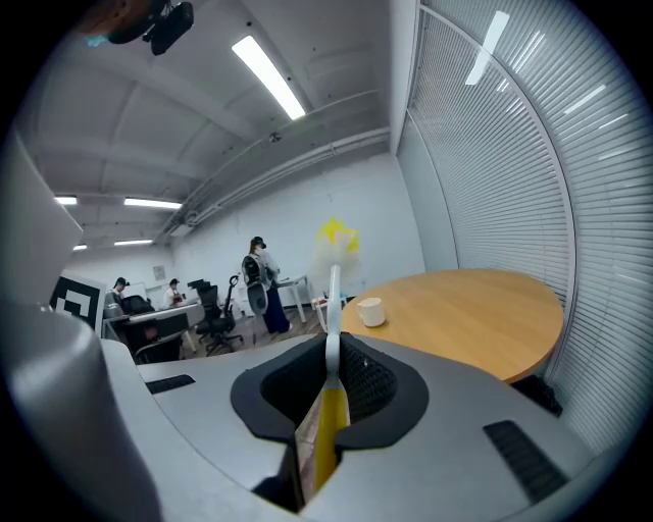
Compare the depth of the point at column 222, row 300 and the point at column 201, row 327; which is closer to the camera? -> point at column 201, row 327
How far back from the lens is the point at column 219, row 178? Answer in m. -> 3.00
whether the point at column 234, row 204 is farther from the viewer than the point at column 284, row 331
Answer yes or no. -> yes
Is the distance from the camera to the point at column 438, row 338 greater than the distance to the point at column 232, row 245? Answer yes or no. -> no
Measure the straight-line distance from the point at column 438, row 338 to the point at column 232, row 245. Answer in m. -> 4.32
What's the spatial distance between the point at column 219, row 178 and the point at column 284, row 331? Answer in m. -> 3.74
